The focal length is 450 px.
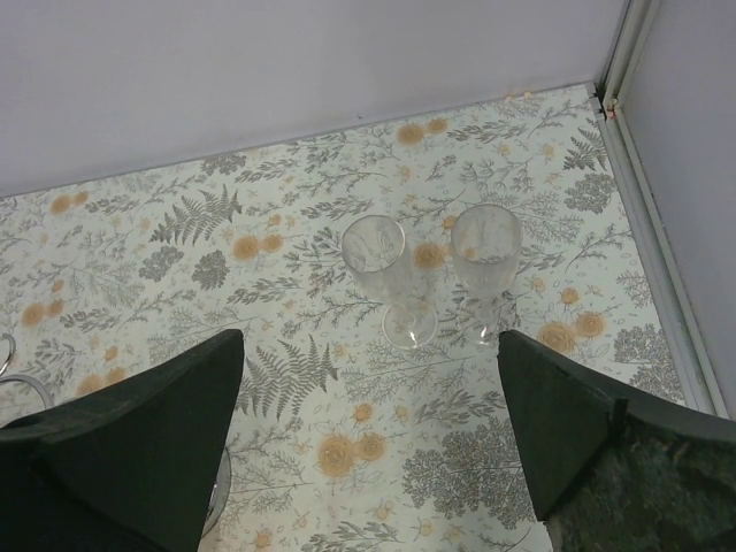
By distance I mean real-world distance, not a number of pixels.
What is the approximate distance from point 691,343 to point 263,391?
0.50m

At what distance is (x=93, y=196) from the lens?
76.1cm

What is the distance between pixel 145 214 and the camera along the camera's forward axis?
717 mm

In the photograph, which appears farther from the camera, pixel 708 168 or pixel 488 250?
pixel 708 168

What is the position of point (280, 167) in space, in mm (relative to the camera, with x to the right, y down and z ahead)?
(-142, -175, 693)

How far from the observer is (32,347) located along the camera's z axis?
0.66m

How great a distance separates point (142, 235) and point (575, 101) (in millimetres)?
673

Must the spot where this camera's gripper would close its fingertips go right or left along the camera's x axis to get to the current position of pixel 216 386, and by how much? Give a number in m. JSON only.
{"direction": "left", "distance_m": 0.042}

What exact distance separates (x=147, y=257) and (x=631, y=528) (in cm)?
72.5

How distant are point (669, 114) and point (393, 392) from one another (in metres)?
0.46

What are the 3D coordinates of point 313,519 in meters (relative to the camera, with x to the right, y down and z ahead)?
(-0.064, 0.260, 0.487)

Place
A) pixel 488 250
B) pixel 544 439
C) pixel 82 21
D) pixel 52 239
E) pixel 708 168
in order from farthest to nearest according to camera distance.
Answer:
pixel 52 239
pixel 82 21
pixel 708 168
pixel 488 250
pixel 544 439

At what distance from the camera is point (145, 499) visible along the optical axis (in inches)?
3.36

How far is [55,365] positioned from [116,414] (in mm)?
705

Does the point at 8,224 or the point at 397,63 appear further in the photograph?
the point at 8,224

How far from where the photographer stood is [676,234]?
545 mm

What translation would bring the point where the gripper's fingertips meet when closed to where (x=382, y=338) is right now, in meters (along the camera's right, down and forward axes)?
(0.013, 0.052, 0.401)

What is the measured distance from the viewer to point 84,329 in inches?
25.81

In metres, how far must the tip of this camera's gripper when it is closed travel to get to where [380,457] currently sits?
0.39

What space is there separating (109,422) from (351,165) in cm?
62.2

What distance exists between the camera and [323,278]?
0.60 m

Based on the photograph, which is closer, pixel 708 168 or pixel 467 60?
pixel 708 168

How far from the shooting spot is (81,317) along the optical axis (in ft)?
2.18

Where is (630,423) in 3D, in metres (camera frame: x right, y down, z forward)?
(0.042, 0.023, 0.073)

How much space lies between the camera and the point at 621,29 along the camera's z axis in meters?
0.56

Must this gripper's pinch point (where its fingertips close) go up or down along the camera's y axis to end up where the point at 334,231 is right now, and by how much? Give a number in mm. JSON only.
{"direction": "up", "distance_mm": 87}

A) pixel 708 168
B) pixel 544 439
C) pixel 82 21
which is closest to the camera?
pixel 544 439
